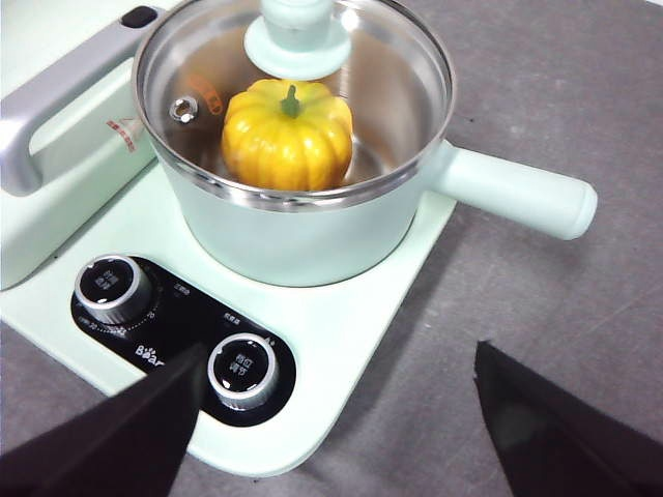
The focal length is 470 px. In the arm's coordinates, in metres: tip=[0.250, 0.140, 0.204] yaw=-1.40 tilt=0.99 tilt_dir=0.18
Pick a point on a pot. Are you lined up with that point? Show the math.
Pot: pixel (291, 238)
Spot straight below the gripper: (339, 480)
Error right in the picture ≈ -0.025 m
Error up in the picture ≈ 0.086 m
Picture right, in the arm's axes = (cos(yaw), sin(yaw)) = (cos(-1.40), sin(-1.40)) = (0.170, -0.985)
Picture up, in the arm's axes = (-sin(yaw), cos(yaw)) = (0.985, 0.170)
Move = error right · picture right + error up · picture up = -0.025 · (0.170, -0.985) + 0.086 · (0.985, 0.170) = (0.080, 0.039) m
Target = tip + move = (0.250, 0.140) + (0.080, 0.039) = (0.330, 0.179) m
Distance to move = √(0.080² + 0.039²) = 0.089 m
Lined up (within 0.02 m)? 0.089 ≥ 0.02, so no
